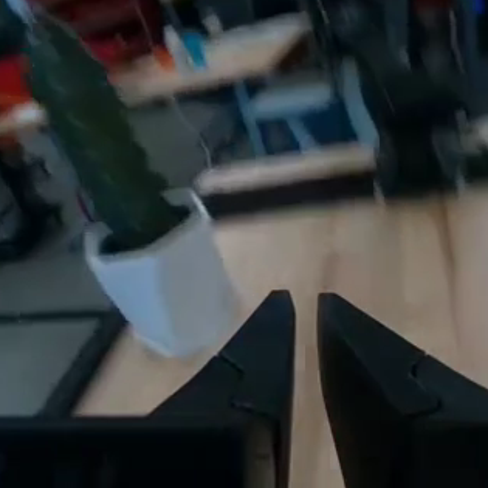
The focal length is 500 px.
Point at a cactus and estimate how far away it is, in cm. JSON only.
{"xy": [72, 89], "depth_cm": 43.0}
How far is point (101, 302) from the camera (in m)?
2.424
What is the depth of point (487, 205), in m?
0.627
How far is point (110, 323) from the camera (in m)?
0.633
